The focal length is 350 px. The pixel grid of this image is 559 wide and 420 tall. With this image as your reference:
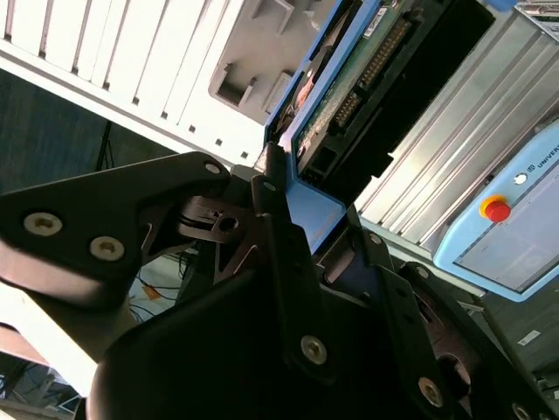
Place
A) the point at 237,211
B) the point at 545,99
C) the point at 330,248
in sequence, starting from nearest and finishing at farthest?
1. the point at 237,211
2. the point at 330,248
3. the point at 545,99

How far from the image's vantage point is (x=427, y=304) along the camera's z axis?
115 millimetres

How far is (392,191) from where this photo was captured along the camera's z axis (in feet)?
1.690

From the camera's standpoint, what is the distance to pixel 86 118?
50.21 inches

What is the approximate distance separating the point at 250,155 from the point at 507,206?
0.353m

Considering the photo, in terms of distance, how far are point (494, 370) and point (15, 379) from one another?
7.166 ft

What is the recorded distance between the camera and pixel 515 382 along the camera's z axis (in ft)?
0.302

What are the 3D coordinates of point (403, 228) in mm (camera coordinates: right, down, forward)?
(198, 34, 550)

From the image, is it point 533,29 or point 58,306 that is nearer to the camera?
point 58,306

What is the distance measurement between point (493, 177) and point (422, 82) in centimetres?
43.1

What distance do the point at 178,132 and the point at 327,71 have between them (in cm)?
35.6

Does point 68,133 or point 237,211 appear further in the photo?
point 68,133

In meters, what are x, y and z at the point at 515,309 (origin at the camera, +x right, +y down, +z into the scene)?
(1.230, 0.529, 1.774)

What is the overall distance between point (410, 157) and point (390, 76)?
397 millimetres

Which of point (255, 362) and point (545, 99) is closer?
point (255, 362)

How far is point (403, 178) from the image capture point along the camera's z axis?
504 mm

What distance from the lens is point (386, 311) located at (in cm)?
9.1

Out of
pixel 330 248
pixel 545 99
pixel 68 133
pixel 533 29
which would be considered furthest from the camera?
pixel 68 133

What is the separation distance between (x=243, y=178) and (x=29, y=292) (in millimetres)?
74

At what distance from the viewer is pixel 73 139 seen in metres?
1.320

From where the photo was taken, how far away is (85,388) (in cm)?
6.7

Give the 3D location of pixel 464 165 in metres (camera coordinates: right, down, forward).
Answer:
(0.266, -0.059, 0.492)

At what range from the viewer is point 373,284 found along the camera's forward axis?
10.4 cm
